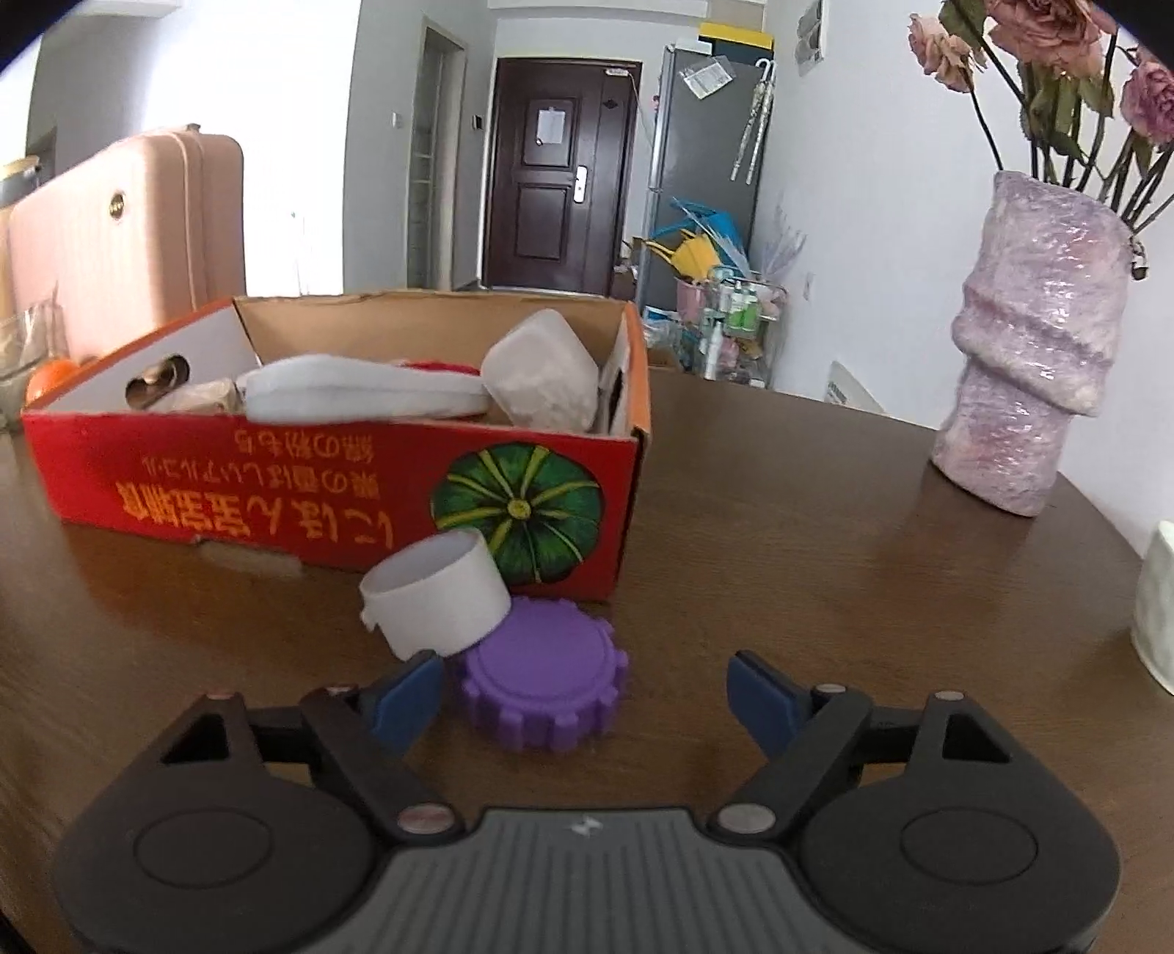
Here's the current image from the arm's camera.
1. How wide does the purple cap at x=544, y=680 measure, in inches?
roughly 2.0 inches
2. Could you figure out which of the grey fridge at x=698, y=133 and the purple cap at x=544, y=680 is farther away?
the grey fridge
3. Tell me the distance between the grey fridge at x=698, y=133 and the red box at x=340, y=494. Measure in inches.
roughly 113.2 inches
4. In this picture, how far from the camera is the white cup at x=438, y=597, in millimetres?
roughly 155 millimetres
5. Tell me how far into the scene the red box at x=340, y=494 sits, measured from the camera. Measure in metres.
roughly 0.183 metres
